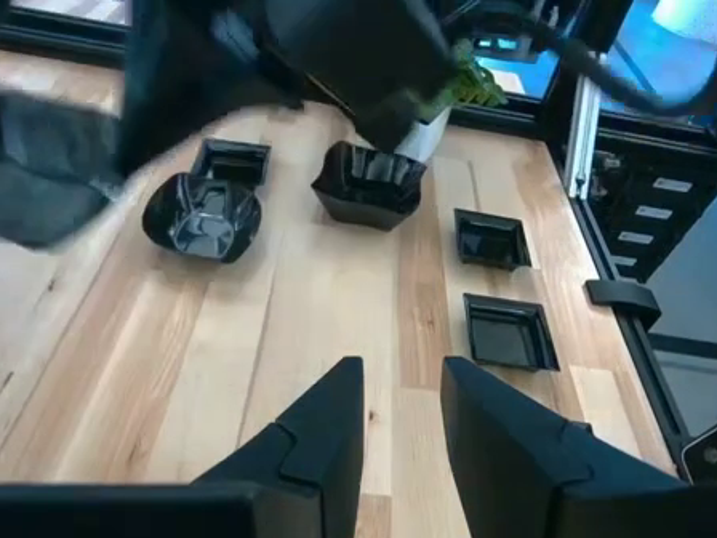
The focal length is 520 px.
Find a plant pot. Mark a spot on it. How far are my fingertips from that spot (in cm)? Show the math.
Where the fingertips would meet: pixel (407, 384), depth ≈ 11.0 cm
Plant pot: pixel (367, 181), depth ≈ 46.1 cm
Forward = object depth − fingertip depth = 46.1 − 11.0 = 35.1 cm
Right of the fingertips ≈ -0.3 cm
Down from the fingertips ≈ -11.8 cm
Total distance = √(forward² + right² + down²) = √(35.1² + (-0.3)² + (-11.8)²) = 37.0 cm
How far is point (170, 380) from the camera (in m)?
0.317
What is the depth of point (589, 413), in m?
0.350
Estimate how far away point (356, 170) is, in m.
0.467
